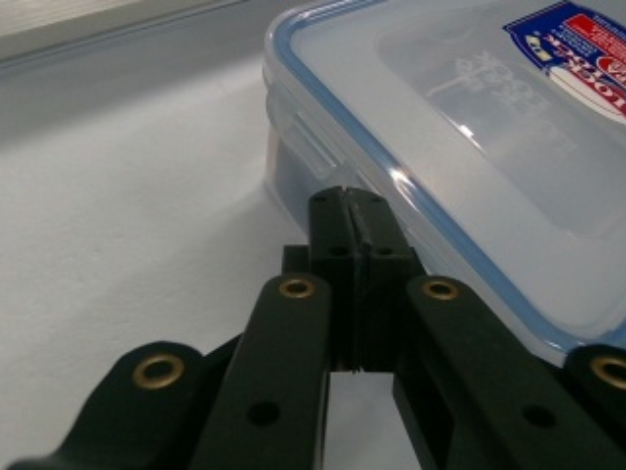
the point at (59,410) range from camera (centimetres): 12
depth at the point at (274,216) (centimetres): 17
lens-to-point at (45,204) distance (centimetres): 15
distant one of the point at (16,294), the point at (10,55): point at (10,55)
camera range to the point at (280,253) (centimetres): 16
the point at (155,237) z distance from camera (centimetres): 15
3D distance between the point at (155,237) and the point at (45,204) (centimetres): 4
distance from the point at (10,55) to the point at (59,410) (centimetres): 15
